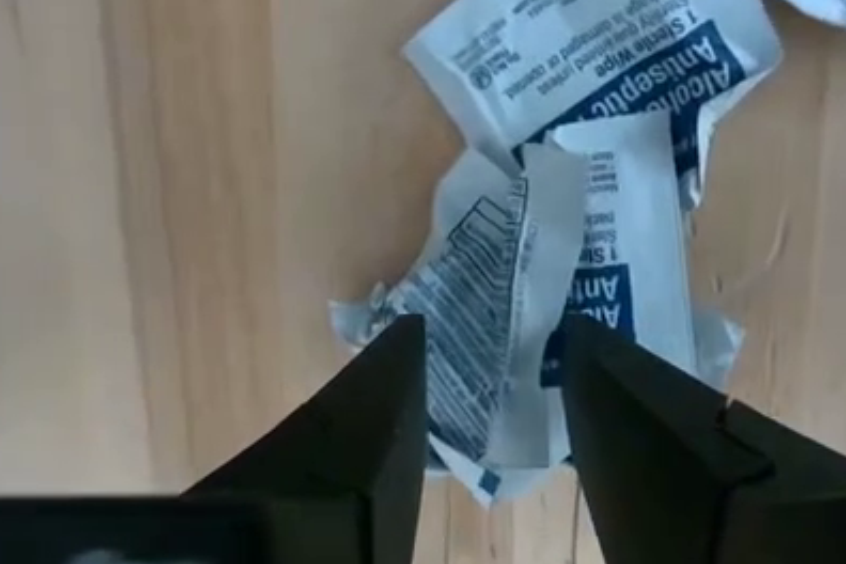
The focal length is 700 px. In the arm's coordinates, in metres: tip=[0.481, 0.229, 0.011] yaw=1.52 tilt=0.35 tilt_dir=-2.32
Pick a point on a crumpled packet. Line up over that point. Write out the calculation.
Crumpled packet: pixel (605, 289)
Spot straight below the gripper: (509, 352)
Offset right in the image ≈ 0.014 m
Offset up in the image ≈ 0.011 m
Image right, in the arm's axes = (cos(yaw), sin(yaw)) = (cos(1.52), sin(1.52)) = (0.051, 0.999)
Image up, in the arm's axes = (-sin(yaw), cos(yaw)) = (-0.999, 0.051)
Move = offset right × image right + offset up × image up = 0.014 × (0.051, 0.999) + 0.011 × (-0.999, 0.051) = (-0.010, 0.015) m
Goal = tip + move = (0.481, 0.229) + (-0.010, 0.015) = (0.471, 0.244) m
Length of the move = √((-0.010)² + 0.015²) = 0.018 m
Lined up before moving (within 0.02 m)? 0.018 < 0.02, so yes
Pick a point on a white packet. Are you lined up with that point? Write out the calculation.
White packet: pixel (620, 35)
Spot straight below the gripper: (509, 352)
Offset right in the image ≈ 0.016 m
Offset up in the image ≈ 0.049 m
Image right, in the arm's axes = (cos(yaw), sin(yaw)) = (cos(1.52), sin(1.52)) = (0.051, 0.999)
Image up, in the arm's axes = (-sin(yaw), cos(yaw)) = (-0.999, 0.051)
Move = offset right × image right + offset up × image up = 0.016 × (0.051, 0.999) + 0.049 × (-0.999, 0.051) = (-0.048, 0.018) m
Goal = tip + move = (0.481, 0.229) + (-0.048, 0.018) = (0.433, 0.247) m
Length of the move = √((-0.048)² + 0.018²) = 0.051 m
Lined up (within 0.02 m)? 0.051 ≥ 0.02, so no
